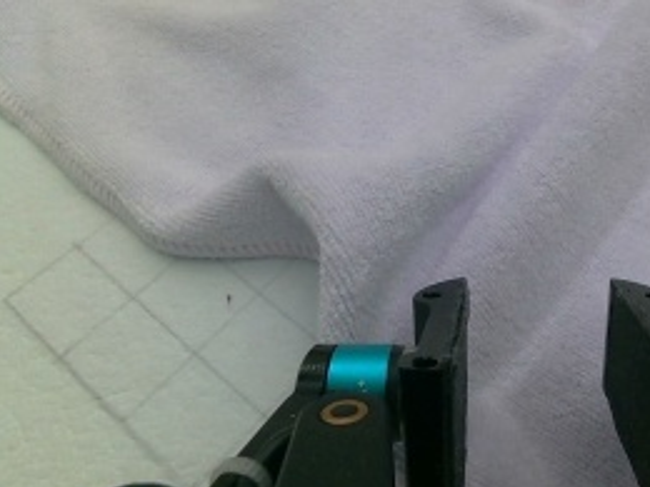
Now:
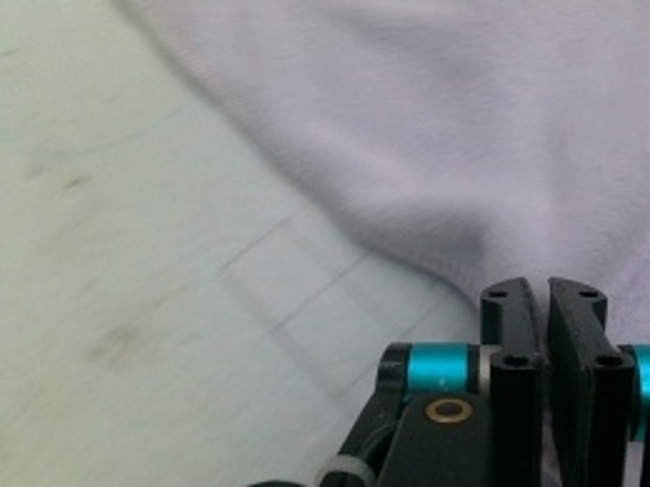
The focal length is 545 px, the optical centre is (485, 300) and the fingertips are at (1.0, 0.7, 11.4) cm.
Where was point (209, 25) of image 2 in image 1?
[10, 43]
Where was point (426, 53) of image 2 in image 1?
[237, 57]
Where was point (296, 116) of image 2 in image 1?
[95, 132]
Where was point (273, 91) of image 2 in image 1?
[74, 107]
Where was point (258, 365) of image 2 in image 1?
[38, 397]
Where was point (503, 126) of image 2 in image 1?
[312, 128]
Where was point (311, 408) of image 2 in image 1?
[92, 436]
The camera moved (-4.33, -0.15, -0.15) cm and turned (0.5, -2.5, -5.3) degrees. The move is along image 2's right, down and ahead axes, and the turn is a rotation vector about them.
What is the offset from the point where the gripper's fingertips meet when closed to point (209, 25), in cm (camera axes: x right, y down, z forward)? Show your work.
In image 1: (10, 43)
Lens distortion: small
With the camera's turn undone = (10, 43) rotated by (-0.5, 2.5, 5.3) degrees = (76, 18)
Shift in x = 76 - 209 = -133 px
Pixels from centre = 76 - 485 = -409 px
Depth = (focal length * move right - pixels from centre * move ahead) / shift = (545 * (-4.33) - (-409) * (-0.15)) / (-133) = (-2359.85 - 61.35) / (-133) = -2421.2 / (-133) = 18.2 cm
Right of the camera = (x - centre x) * depth / focal length = (209 - 485) * 18.2 / 545 = -9.2 cm
Down from the camera = (y - centre y) * depth / focal length = (25 - 300) * 18.2 / 545 = -9.2 cm
Offset = (right, down, depth) - fingertips = (-9.2, -9.2, 18.2) - (1.0, 0.7, 11.4) = (-10.2, -9.9, 6.8) cm
Would closing now pinch that exact spot? no
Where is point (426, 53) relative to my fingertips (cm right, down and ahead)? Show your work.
In image 1: (237, 57)
Lens distortion: small
With the camera's turn undone = (237, 57) rotated by (-0.5, 2.5, 5.3) degrees = (289, 47)
Shift in x = 289 - 426 = -137 px
Pixels from centre = 289 - 485 = -196 px
Depth = (focal length * move right - pixels from centre * move ahead) / shift = (545 * (-4.33) - (-196) * (-0.15)) / (-137) = (-2359.85 - 29.4) / (-137) = -2389.25 / (-137) = 17.4 cm
Right of the camera = (x - centre x) * depth / focal length = (426 - 485) * 17.4 / 545 = -1.9 cm
Down from the camera = (y - centre y) * depth / focal length = (53 - 300) * 17.4 / 545 = -7.9 cm
Offset = (right, down, depth) - fingertips = (-1.9, -7.9, 17.4) - (1.0, 0.7, 11.4) = (-2.9, -8.6, 6.0) cm
Would closing now pinch that exact spot? no
